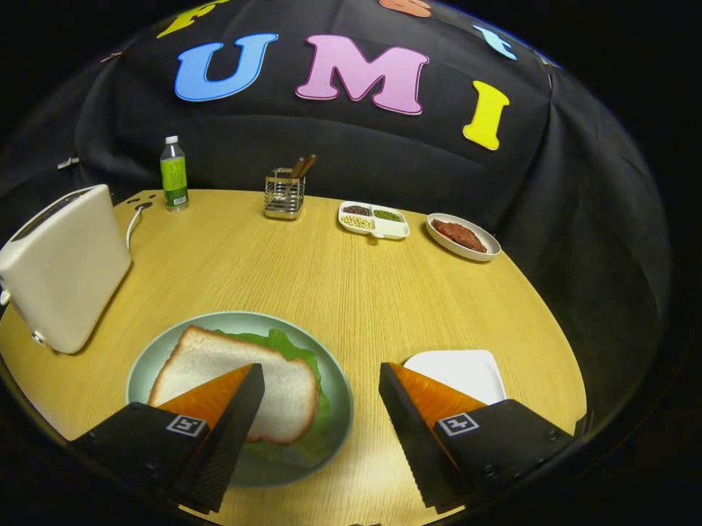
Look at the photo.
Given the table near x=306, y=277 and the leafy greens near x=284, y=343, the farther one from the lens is the table.
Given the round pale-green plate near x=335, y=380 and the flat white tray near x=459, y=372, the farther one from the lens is the flat white tray.
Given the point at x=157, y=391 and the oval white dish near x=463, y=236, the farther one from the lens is the oval white dish near x=463, y=236.
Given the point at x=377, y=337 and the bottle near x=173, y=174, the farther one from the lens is the bottle near x=173, y=174.
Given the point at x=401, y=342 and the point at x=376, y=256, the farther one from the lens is the point at x=376, y=256.
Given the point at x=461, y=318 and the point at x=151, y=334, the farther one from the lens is the point at x=461, y=318.
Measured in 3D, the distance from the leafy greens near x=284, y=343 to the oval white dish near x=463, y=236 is 47.8 cm.
